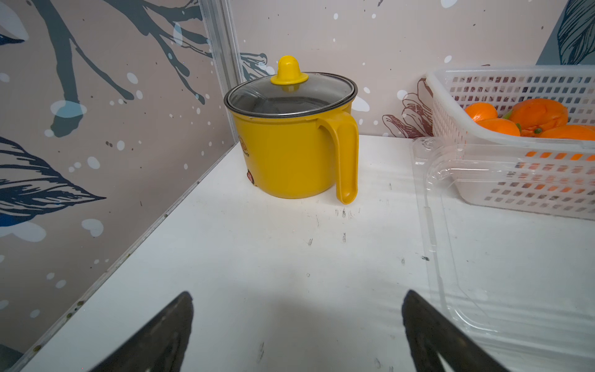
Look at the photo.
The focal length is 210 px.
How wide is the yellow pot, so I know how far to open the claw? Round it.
14 cm.
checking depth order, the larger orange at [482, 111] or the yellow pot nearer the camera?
The yellow pot.
